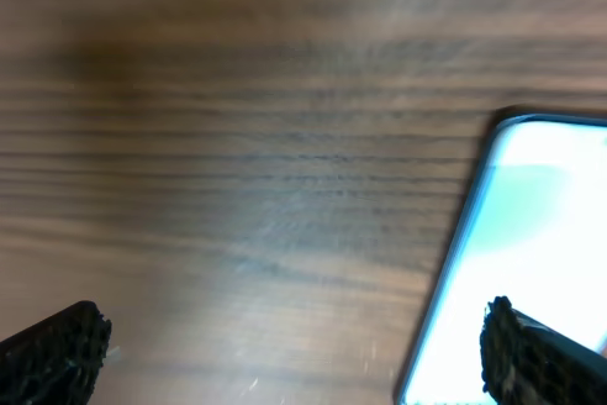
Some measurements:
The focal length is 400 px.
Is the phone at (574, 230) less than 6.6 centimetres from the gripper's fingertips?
no
